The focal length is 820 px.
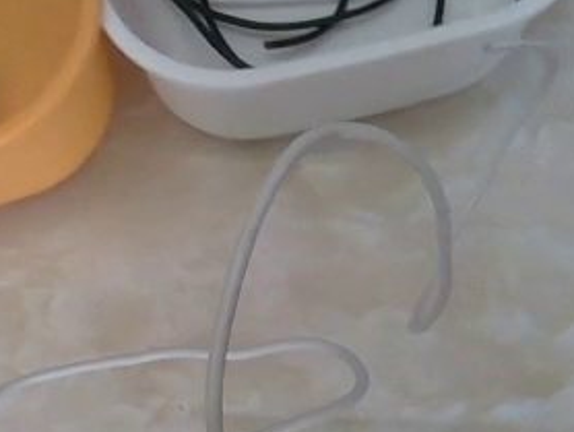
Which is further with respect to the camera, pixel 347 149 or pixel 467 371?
pixel 347 149

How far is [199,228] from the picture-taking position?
299mm

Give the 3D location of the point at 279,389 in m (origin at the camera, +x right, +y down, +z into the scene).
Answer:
(-0.003, 0.060, 0.277)

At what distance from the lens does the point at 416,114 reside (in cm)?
31.5

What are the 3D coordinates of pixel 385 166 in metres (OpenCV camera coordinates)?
(0.036, -0.018, 0.307)

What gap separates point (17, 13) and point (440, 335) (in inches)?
8.17

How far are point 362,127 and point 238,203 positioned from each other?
5.4 cm

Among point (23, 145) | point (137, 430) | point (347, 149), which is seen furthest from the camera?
point (347, 149)

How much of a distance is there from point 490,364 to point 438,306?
0.086 ft

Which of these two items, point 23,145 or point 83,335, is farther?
point 83,335

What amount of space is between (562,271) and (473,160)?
0.05 meters

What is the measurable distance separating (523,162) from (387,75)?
0.238 feet

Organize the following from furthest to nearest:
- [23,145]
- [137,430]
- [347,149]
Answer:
[347,149]
[137,430]
[23,145]

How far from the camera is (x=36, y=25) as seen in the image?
0.32 meters

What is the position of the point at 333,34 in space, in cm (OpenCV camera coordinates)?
(1.7, -6.9, 32.3)

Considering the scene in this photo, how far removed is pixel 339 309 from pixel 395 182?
2.05 inches

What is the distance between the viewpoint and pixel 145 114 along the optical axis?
31.7 centimetres

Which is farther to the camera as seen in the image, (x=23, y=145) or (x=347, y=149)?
(x=347, y=149)

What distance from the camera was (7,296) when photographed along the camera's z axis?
0.29 meters

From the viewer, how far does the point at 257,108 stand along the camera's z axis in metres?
0.27

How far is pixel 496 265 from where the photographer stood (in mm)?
292

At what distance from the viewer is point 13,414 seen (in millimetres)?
275

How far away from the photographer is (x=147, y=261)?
295 millimetres
